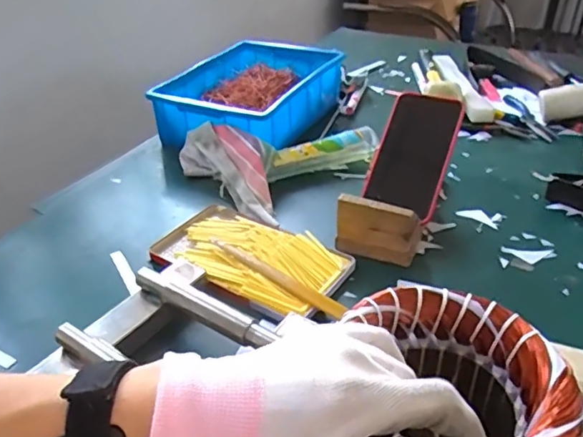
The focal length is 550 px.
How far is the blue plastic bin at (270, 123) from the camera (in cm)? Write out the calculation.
Edges: (145, 95), (338, 92)
Real span ≈ 30.4 cm
Span in the image = sqrt((338 - 145)^2 + (95 - 92)^2) = 193 px
Distance = focal length * real span / span in the image = 550 * 30.4 / 193 = 86.6 cm
